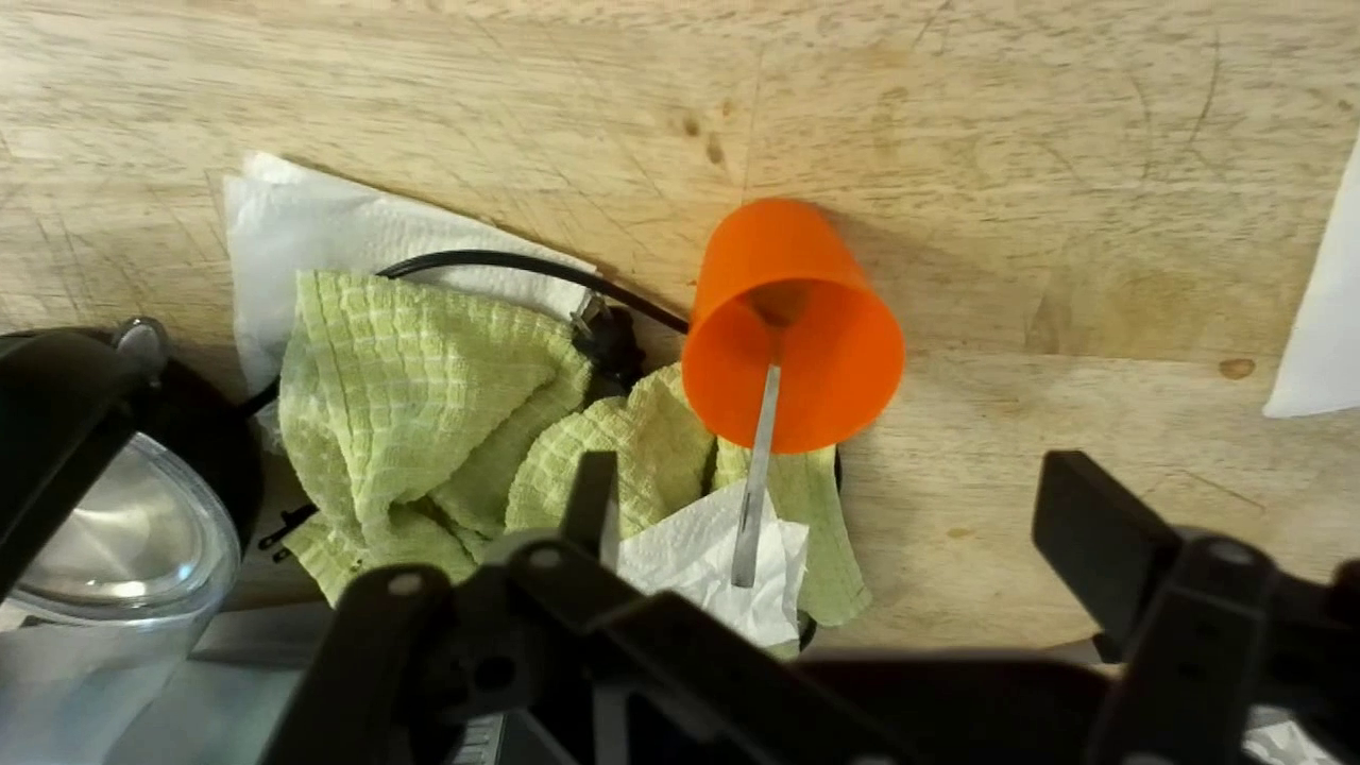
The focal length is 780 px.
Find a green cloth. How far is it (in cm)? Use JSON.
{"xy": [441, 431], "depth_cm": 30.8}
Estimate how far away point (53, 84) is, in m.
0.284
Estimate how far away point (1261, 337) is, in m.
0.354
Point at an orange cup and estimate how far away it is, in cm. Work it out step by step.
Pixel: (777, 245)
Endpoints: (686, 394), (864, 276)
Size in pixels = √((864 − 686)² + (394 − 276)²) = 214 px
Physical size ≈ 6.6 cm
Depth = focal length × physical size ÷ size in pixels = 780 × 6.6 ÷ 214 = 24.1 cm
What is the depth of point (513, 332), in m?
0.326
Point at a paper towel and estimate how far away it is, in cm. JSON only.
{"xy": [677, 554], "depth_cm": 32.9}
